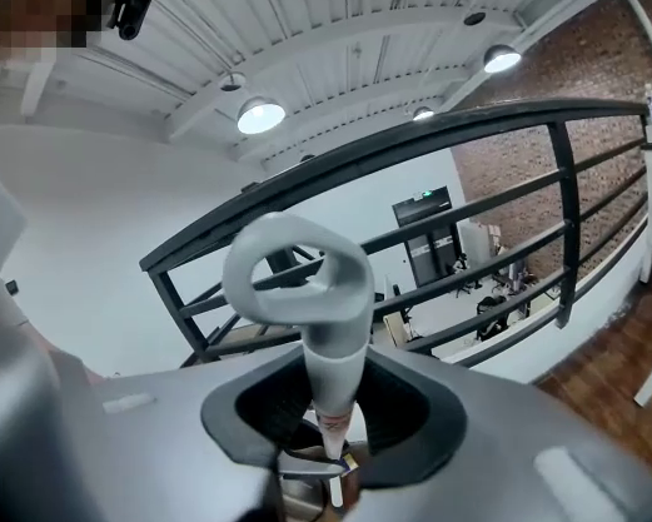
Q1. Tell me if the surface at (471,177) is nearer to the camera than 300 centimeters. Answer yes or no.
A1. no

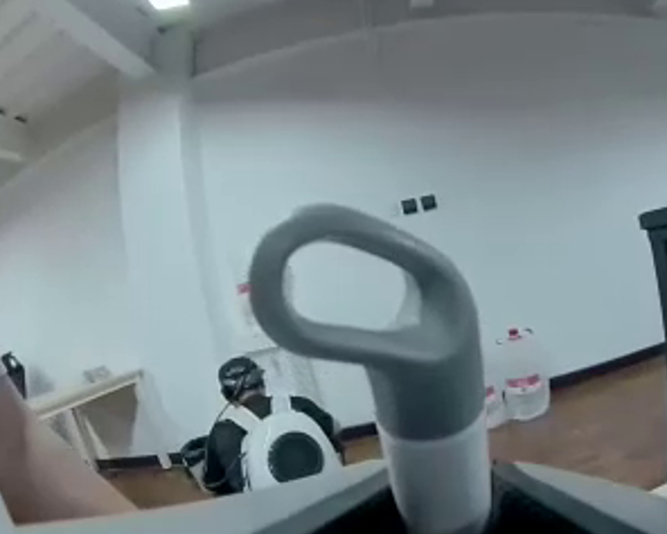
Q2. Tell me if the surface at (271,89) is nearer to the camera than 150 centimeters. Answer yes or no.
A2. no

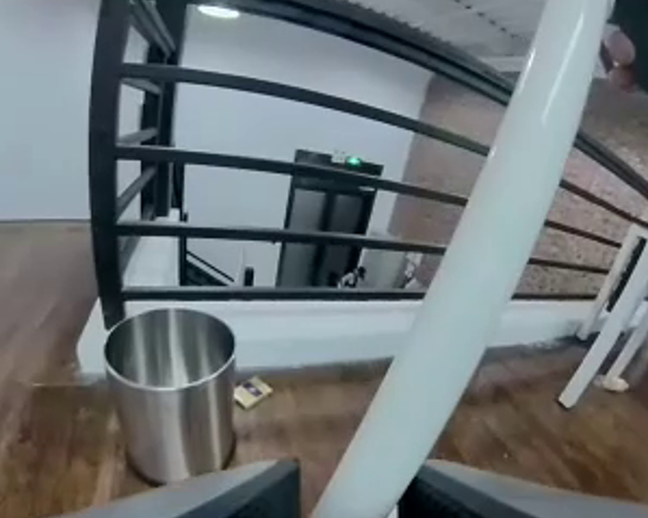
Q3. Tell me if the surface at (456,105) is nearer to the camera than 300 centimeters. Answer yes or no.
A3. no

